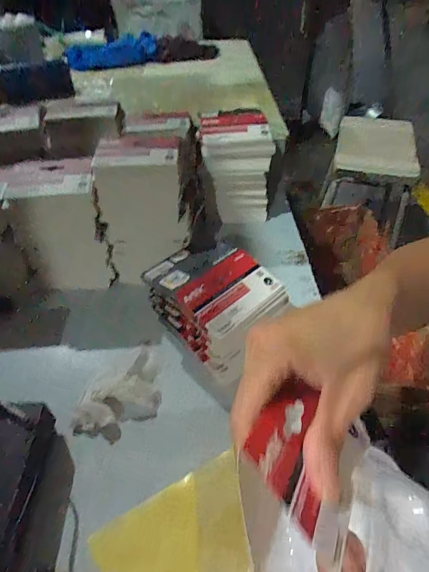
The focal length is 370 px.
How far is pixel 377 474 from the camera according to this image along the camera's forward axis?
0.215 metres

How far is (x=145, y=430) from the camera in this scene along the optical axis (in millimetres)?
368

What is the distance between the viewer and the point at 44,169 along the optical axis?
450mm

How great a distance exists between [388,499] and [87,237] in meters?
0.410

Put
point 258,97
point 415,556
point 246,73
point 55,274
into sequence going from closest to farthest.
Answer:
point 415,556
point 55,274
point 258,97
point 246,73

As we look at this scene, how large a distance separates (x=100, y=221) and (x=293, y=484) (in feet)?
1.263

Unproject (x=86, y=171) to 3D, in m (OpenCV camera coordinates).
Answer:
(-0.155, -0.138, 0.444)

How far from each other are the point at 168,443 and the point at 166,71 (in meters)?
0.880

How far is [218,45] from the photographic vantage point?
1.059 meters

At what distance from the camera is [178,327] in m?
0.410

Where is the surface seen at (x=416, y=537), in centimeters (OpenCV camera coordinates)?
(11.3, 14.0, 20.3)

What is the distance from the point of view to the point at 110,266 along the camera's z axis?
1.620 feet

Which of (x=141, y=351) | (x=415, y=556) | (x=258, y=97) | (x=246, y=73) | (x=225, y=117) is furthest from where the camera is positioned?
(x=246, y=73)

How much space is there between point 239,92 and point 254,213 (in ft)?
1.589

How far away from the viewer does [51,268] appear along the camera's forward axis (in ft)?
1.588

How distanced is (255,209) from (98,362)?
345 mm

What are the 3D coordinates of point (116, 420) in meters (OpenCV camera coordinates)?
(-0.100, 0.138, 0.370)

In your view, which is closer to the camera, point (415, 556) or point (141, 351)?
point (415, 556)

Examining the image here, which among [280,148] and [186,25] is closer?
[280,148]

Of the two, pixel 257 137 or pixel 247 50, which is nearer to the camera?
pixel 257 137

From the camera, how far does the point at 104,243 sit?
0.474 meters

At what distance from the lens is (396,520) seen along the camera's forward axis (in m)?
0.205
